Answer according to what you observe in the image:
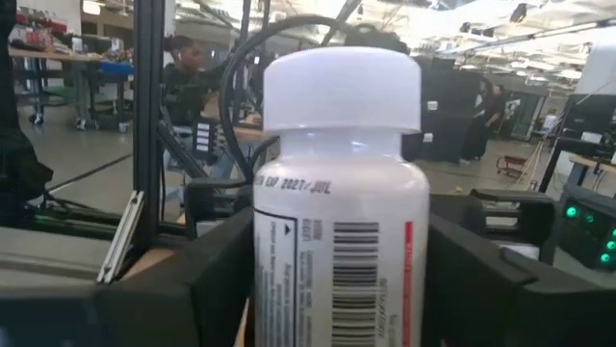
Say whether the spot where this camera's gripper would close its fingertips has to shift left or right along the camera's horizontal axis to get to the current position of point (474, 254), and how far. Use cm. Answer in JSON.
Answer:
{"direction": "right", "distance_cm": 2.9}

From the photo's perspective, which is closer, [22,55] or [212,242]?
[212,242]

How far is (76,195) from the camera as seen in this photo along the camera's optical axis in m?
2.296

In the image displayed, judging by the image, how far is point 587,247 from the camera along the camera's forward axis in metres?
2.688

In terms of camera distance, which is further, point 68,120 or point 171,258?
point 68,120

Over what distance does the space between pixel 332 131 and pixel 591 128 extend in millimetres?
3782

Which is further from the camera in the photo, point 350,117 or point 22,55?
point 22,55

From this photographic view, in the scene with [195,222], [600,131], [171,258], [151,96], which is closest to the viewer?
[171,258]

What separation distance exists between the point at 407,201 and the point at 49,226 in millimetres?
691

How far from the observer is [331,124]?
0.077 m

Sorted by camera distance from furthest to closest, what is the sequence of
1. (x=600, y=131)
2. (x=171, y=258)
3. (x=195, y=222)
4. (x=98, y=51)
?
(x=98, y=51), (x=600, y=131), (x=195, y=222), (x=171, y=258)

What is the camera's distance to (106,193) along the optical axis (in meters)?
2.397

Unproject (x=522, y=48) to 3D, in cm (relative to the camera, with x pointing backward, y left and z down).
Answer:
(-332.3, -232.0, -134.3)

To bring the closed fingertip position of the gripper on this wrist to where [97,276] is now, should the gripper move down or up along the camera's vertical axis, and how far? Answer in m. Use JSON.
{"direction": "down", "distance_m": 0.140}

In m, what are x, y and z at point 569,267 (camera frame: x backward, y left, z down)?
(-2.654, -2.259, 0.808)

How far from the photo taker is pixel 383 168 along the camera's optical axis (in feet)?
0.253

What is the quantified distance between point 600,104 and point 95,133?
16.918ft

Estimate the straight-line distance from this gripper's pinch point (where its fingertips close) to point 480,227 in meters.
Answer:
0.065

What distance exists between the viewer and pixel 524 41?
330.1 cm

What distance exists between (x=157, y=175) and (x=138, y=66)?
180 millimetres

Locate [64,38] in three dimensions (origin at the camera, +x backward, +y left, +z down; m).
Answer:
(-3.302, 2.591, -1.448)

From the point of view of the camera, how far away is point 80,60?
328.6cm

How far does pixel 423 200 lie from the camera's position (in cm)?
8.0

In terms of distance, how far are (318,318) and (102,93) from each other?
4.311m

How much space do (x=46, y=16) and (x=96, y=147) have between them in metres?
1.511

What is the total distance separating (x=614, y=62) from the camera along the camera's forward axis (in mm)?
2623

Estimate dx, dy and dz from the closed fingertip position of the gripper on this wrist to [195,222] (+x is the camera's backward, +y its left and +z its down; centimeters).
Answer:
(-4.8, 6.7, 0.6)
